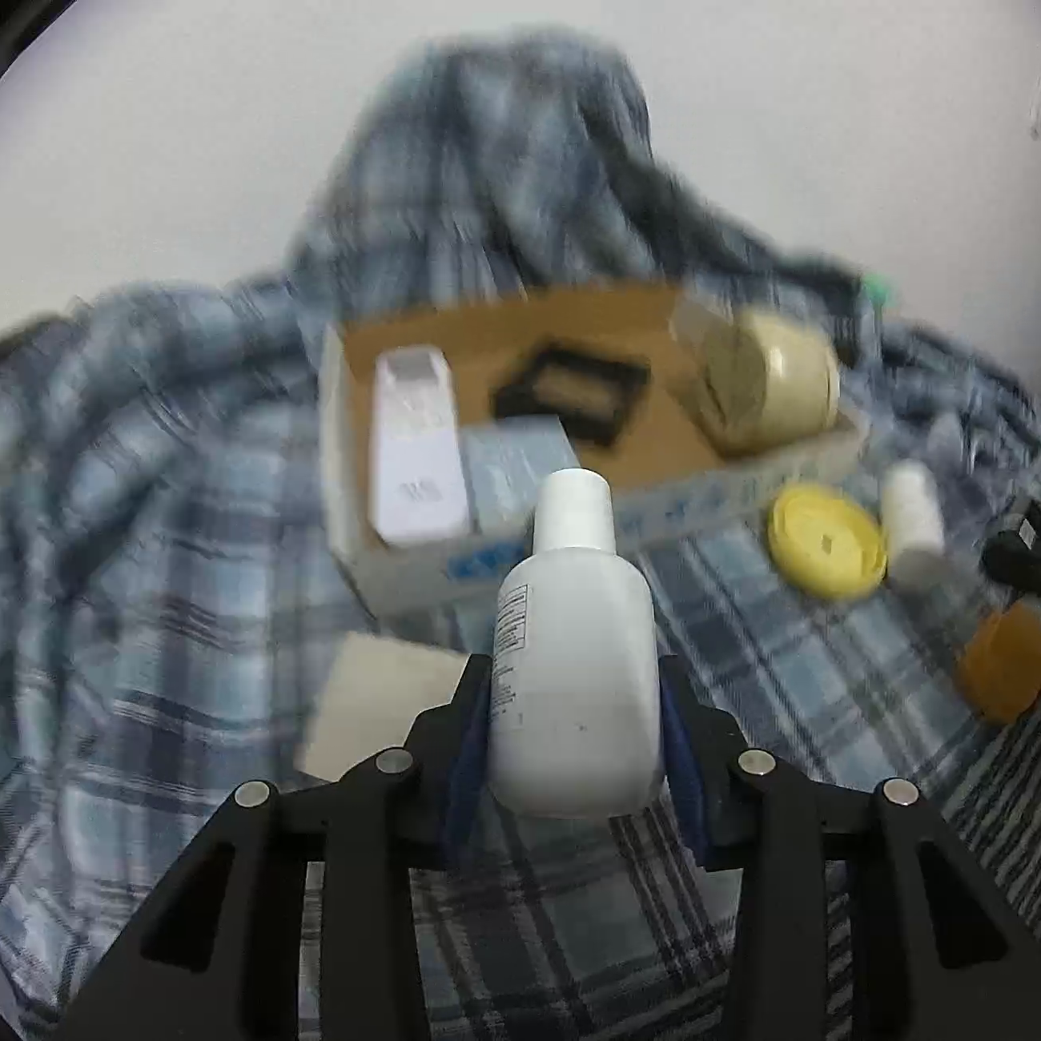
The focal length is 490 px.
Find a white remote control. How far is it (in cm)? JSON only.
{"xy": [416, 468], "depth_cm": 19.6}
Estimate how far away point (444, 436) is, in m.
0.21
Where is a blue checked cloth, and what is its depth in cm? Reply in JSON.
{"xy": [163, 496], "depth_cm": 16.0}
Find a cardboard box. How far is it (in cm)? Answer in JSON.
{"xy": [657, 442], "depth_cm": 24.1}
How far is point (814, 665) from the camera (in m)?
0.16
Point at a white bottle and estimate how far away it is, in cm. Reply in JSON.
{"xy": [576, 670], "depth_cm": 9.6}
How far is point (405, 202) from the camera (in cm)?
20.9
